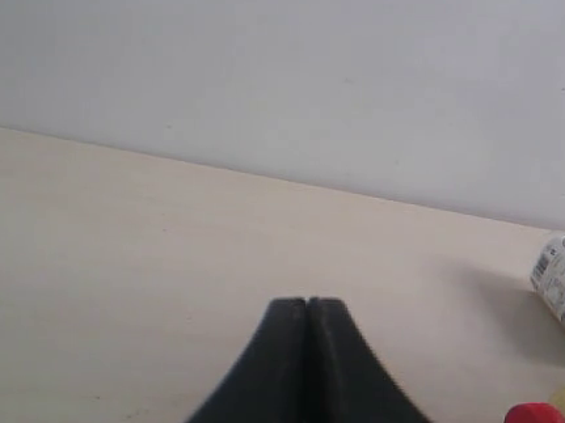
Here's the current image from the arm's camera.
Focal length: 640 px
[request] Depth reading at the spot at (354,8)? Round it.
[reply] About 63 cm from the camera.
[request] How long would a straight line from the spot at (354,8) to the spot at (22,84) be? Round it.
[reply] They're about 34 cm apart.
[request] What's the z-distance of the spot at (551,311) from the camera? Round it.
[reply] Close to 58 cm.
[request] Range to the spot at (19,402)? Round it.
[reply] It's roughly 37 cm from the lens.
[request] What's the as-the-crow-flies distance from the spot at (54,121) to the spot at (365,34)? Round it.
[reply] About 33 cm, straight-line.
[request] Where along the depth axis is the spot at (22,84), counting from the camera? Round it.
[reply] I'd estimate 66 cm.
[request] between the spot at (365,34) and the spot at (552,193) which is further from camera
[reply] Looks like the spot at (552,193).
